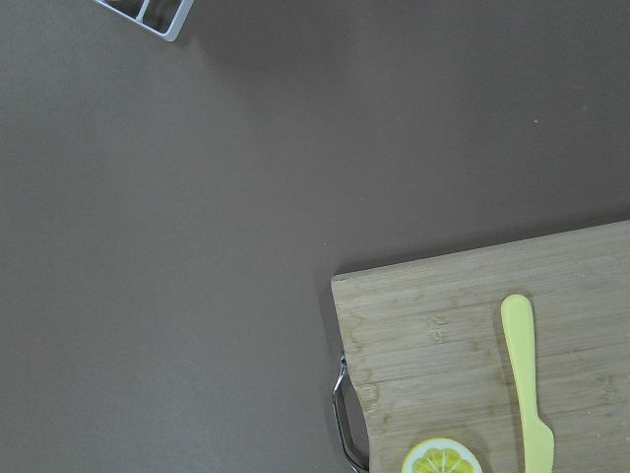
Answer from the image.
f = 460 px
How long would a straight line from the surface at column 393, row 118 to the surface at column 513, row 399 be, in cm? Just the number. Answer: 22.9
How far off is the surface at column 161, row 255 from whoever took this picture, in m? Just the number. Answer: 0.368
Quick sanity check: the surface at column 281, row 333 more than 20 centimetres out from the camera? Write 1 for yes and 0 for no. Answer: 1
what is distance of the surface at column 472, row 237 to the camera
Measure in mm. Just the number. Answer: 349
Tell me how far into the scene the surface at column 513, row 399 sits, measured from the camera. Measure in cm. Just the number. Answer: 34.3
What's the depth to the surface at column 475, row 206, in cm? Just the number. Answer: 34.7
